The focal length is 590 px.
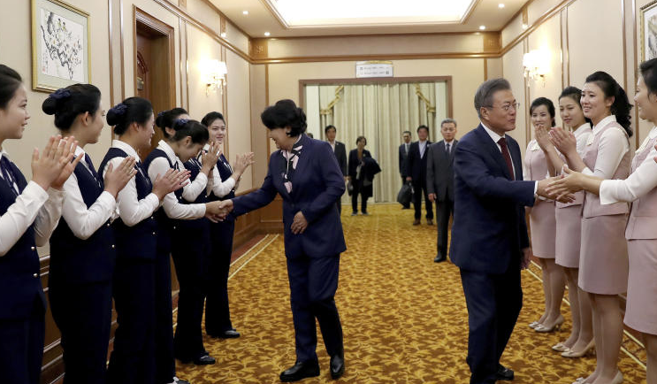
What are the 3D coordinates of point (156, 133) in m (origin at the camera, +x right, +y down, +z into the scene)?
(-1.94, -0.66, 6.80)

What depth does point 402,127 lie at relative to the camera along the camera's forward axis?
16.3 metres

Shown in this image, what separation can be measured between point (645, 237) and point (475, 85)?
9.03 meters

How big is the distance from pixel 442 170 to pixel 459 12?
3723 mm

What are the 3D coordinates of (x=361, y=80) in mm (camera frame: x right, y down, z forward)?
(639, -2155, 11348)

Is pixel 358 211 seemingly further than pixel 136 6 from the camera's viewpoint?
Yes

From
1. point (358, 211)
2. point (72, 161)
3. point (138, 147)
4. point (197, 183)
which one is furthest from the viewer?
point (358, 211)

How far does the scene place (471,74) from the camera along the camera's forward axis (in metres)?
11.2

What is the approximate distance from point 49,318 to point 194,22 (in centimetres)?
497

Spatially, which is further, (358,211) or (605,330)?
(358,211)

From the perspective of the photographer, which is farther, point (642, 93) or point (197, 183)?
point (197, 183)

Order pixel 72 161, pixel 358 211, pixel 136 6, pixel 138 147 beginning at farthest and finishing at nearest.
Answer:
pixel 358 211, pixel 136 6, pixel 138 147, pixel 72 161

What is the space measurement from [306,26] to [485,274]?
8127 millimetres

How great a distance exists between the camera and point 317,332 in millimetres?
5133

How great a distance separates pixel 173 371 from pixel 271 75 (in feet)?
27.5

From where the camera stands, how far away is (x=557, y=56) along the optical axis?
24.5ft

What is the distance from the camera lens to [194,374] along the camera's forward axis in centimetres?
407

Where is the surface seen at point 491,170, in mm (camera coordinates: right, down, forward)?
(870, -116, 3087)

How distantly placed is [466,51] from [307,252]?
27.8 feet

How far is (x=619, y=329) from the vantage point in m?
3.27

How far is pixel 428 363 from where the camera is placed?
161 inches

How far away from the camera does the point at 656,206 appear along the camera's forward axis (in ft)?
8.21

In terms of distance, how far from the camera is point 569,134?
122 inches
